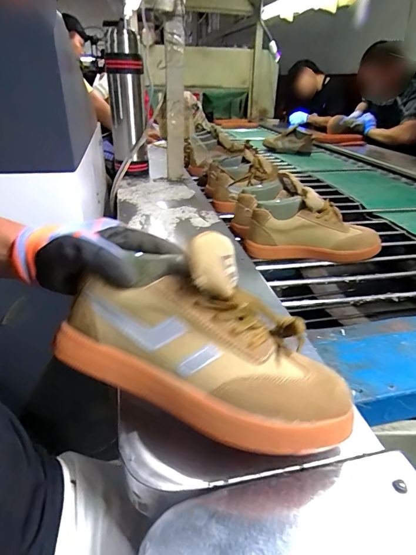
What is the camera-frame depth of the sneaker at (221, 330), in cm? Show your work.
Opposite edges: (84, 279), (354, 415)
Real size across the line of sight: about 26.3 cm
Apparent size = sqrt((354 - 84)^2 + (415 - 279)^2) = 302 px
Focal length: about 350 px
Distance = focal length * real size / apparent size = 350 * 26.3 / 302 = 30.5 cm
